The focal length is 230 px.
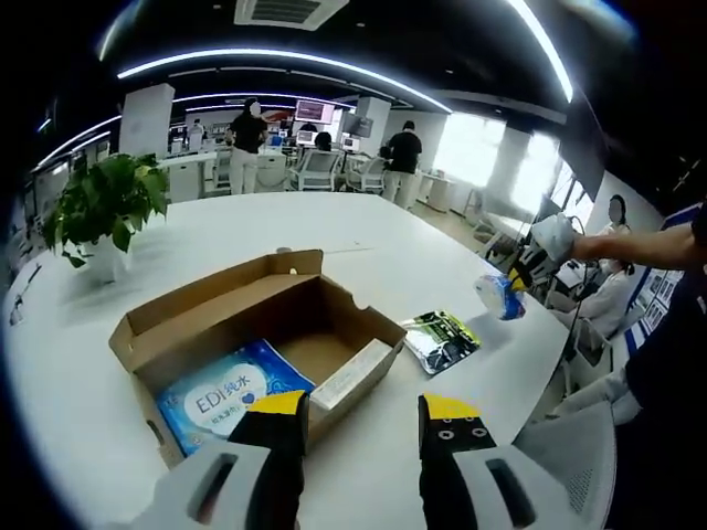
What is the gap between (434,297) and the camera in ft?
1.70

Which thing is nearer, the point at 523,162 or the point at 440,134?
the point at 523,162

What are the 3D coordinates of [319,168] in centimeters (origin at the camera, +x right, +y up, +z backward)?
(-51.6, 138.2, -240.4)

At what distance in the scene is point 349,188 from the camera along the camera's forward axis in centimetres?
318.7

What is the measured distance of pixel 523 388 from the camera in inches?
13.20

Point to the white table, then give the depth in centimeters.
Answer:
(366, 237), 70.8 centimeters

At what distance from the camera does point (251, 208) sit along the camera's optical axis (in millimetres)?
752

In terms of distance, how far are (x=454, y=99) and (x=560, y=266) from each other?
494.3 cm

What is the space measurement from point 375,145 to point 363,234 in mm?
5449

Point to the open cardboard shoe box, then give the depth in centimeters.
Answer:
(256, 332), 28.0 centimeters

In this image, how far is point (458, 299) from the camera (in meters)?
0.54

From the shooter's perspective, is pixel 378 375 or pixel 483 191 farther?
pixel 483 191

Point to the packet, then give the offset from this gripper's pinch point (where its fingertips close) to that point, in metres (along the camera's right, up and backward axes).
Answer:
(440, 340), offset (0.139, -0.045, -0.272)

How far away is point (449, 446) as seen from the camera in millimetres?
63

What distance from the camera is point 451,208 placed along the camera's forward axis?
14.526 ft

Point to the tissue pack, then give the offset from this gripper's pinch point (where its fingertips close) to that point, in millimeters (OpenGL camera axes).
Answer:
[495, 297], offset (259, 31, -281)

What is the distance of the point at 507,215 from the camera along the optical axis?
3.54 meters

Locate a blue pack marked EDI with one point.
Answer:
[221, 395]

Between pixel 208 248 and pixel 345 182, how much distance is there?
3.08 meters

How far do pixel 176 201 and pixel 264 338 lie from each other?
3.06 metres

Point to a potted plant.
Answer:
[105, 210]

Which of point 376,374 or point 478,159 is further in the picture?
point 478,159

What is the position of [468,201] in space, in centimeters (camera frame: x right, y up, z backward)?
(208.8, 172.6, -408.8)
